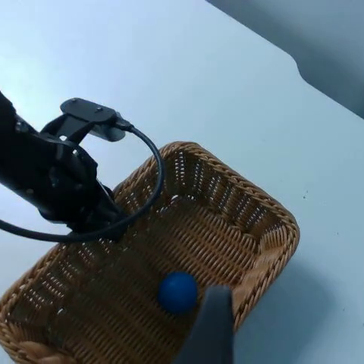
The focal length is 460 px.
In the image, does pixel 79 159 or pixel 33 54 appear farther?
pixel 33 54

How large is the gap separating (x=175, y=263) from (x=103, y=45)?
1.292 feet

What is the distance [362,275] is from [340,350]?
0.317ft

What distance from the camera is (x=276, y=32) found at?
2.607 feet

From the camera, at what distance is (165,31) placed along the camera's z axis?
77.2 centimetres

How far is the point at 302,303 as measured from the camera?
52.8cm

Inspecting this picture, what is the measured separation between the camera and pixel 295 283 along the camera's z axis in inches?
21.33

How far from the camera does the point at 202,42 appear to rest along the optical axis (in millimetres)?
760

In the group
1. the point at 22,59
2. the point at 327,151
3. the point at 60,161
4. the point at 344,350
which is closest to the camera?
the point at 60,161

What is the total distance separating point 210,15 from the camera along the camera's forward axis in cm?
79.5

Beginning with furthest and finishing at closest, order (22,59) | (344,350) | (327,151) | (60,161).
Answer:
(22,59) > (327,151) > (344,350) > (60,161)

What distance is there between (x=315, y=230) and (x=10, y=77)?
0.496 metres

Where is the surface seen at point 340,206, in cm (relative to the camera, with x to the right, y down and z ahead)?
(20.8, 3.1, 59.9)

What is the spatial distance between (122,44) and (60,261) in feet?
1.311

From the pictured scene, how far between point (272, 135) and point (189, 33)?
24.0 centimetres

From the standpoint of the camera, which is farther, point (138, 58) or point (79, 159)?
point (138, 58)

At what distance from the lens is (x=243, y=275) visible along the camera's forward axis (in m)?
0.536

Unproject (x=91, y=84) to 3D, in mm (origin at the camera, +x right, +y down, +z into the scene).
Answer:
(-134, -146, 707)

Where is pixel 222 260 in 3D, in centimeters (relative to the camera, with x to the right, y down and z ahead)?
(4.8, 9.4, 54.7)

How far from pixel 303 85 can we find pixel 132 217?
395mm

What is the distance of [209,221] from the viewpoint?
575 millimetres

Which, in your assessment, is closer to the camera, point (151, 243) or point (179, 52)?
point (151, 243)

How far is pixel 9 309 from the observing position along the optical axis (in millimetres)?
464
